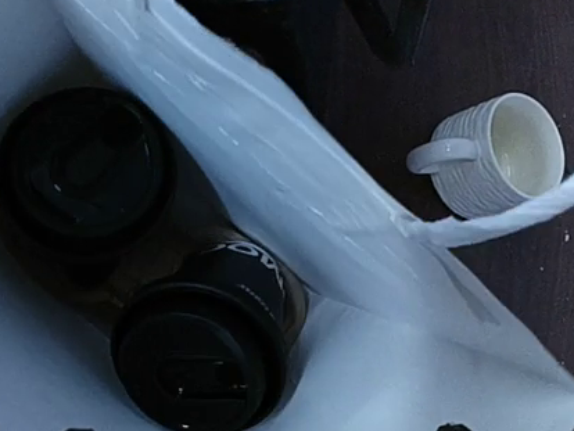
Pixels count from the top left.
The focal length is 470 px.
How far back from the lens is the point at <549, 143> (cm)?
I'd estimate 36cm.

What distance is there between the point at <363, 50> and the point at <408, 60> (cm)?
I get 23cm.

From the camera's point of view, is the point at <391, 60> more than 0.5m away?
No.

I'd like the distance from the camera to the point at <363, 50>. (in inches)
About 16in from the camera.

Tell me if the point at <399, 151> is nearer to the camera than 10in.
No.

